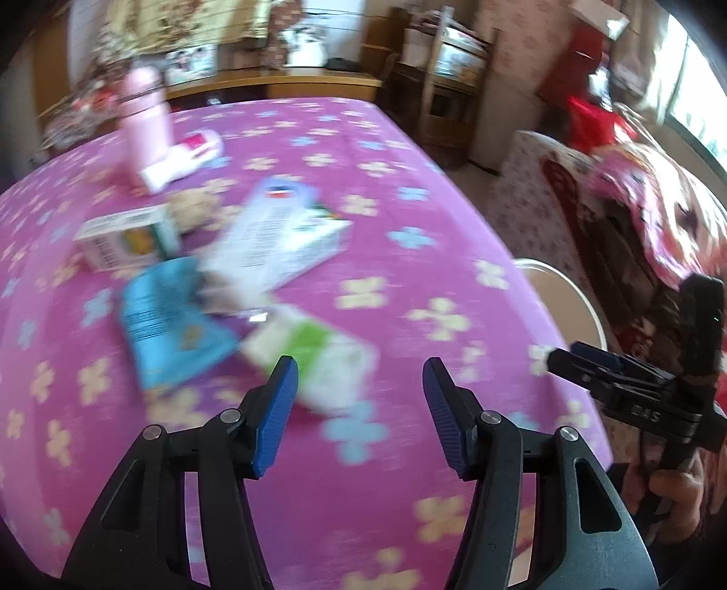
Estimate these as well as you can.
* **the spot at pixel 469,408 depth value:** 3 in
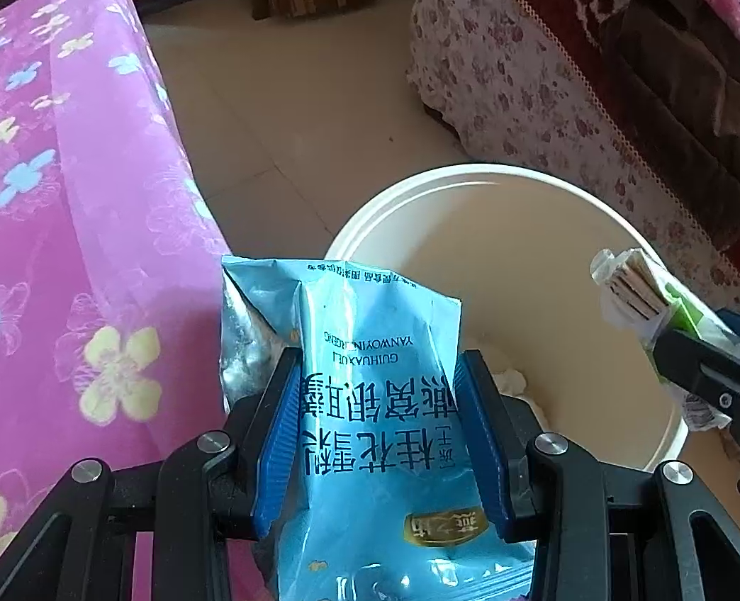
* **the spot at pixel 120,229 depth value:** 7 in
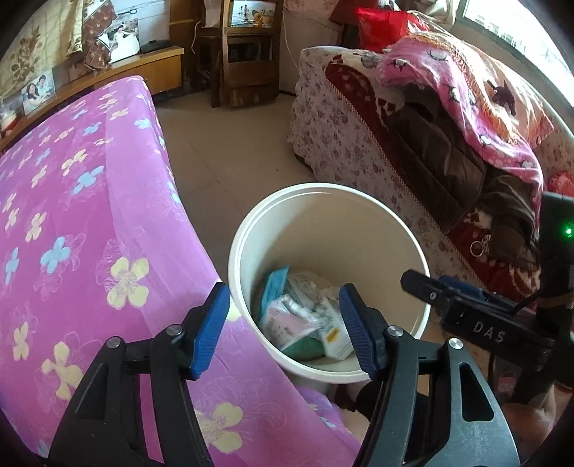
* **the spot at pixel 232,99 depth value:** 41 in
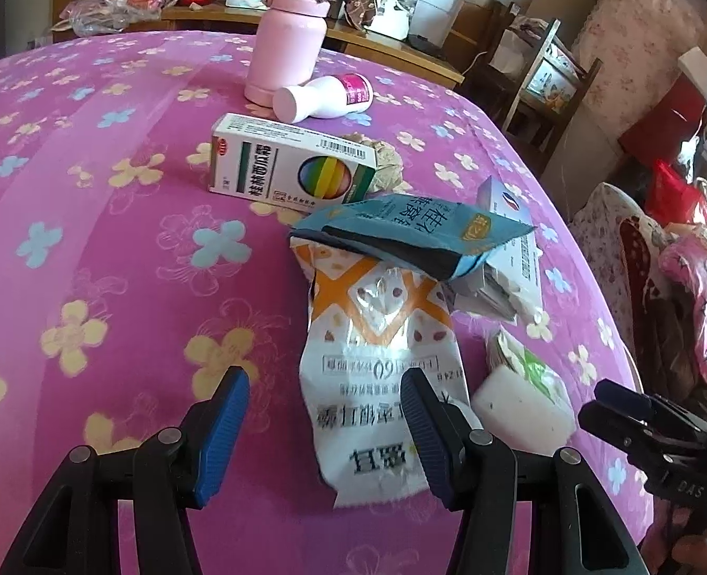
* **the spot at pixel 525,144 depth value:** 48 in
